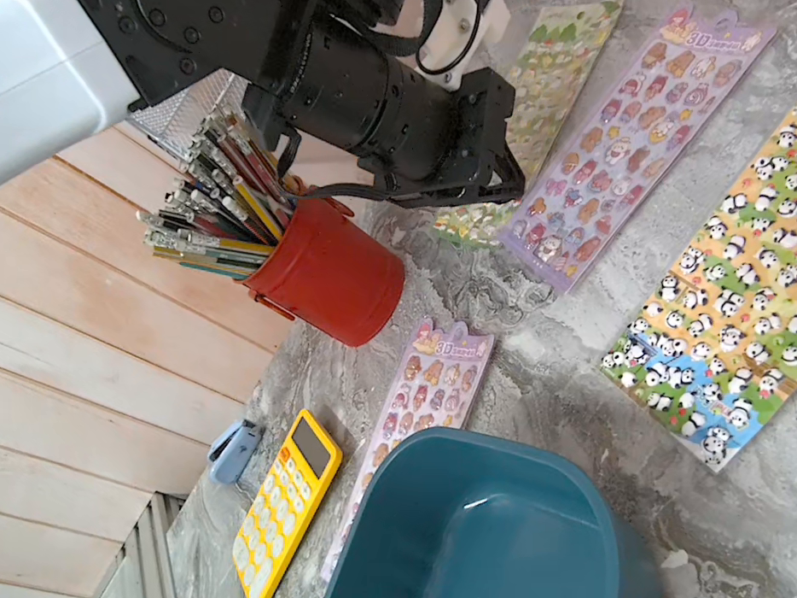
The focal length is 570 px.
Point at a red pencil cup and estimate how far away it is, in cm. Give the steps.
Pixel: (329, 278)
Endpoints: (281, 240), (391, 315)
Span in pixels = √((391 - 281)² + (315 - 240)²) = 133 px
True span ≈ 11.1 cm
Distance from the camera = focal length · true span / span in pixels = 570 · 11.1 / 133 = 47.6 cm
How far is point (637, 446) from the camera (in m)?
0.301
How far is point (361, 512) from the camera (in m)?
0.329
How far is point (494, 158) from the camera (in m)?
0.332
